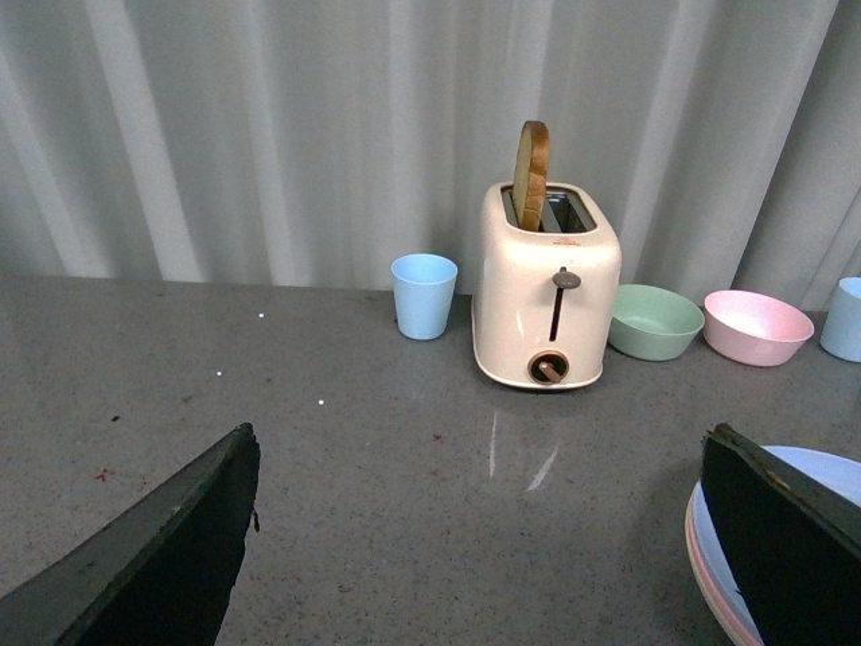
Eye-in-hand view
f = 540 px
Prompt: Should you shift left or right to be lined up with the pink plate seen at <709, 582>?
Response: right

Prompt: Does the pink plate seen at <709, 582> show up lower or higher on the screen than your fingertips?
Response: lower

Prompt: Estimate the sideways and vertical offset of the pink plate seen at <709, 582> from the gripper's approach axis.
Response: right 7.0 inches, down 9.9 inches

